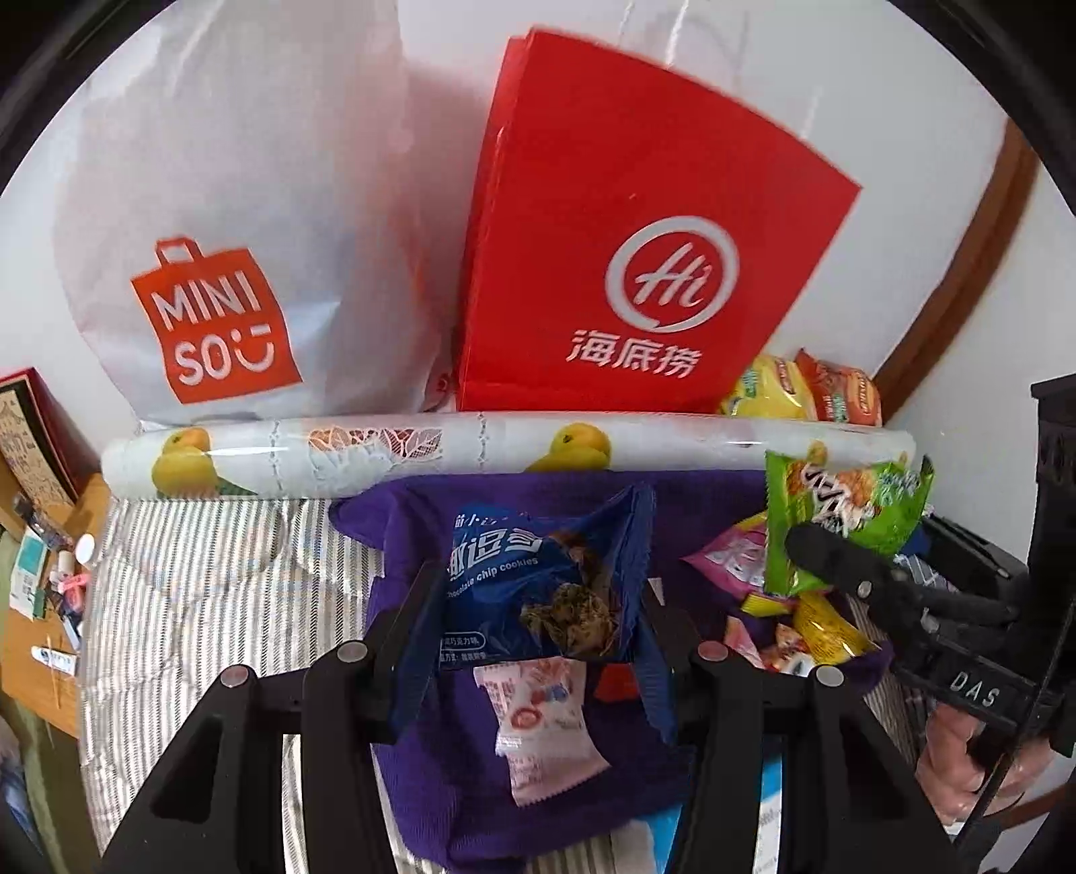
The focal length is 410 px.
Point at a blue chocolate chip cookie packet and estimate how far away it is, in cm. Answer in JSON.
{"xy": [532, 587], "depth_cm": 10.6}
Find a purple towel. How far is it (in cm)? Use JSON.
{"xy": [457, 814], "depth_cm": 13.3}
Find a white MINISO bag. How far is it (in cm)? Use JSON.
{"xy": [237, 244], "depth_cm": 12.4}
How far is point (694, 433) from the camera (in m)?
0.275
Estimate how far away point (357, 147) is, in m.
0.120
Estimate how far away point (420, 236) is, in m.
0.212
